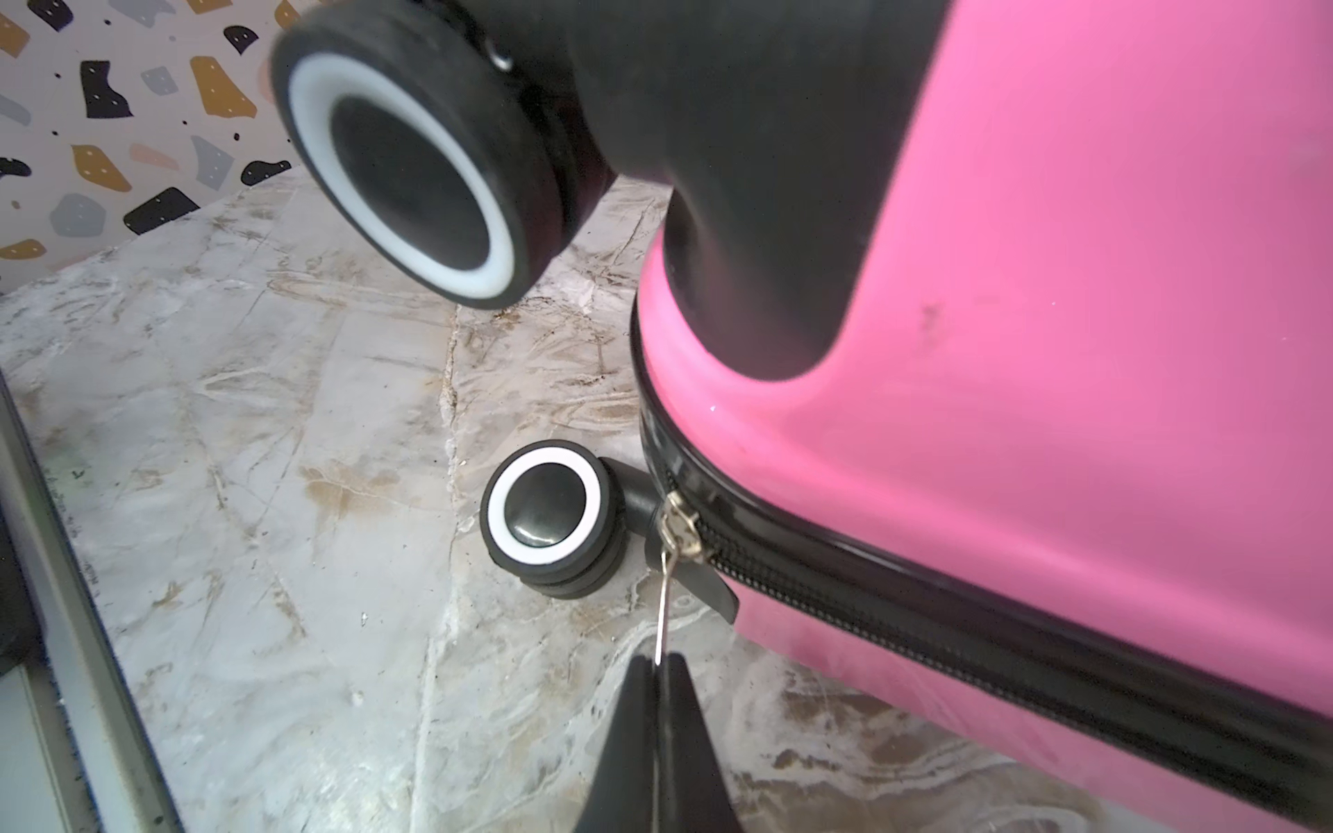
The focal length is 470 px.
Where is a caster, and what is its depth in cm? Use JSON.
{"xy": [552, 501], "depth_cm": 19.3}
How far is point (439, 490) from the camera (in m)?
0.249
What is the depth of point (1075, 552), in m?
0.064
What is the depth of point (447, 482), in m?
0.252
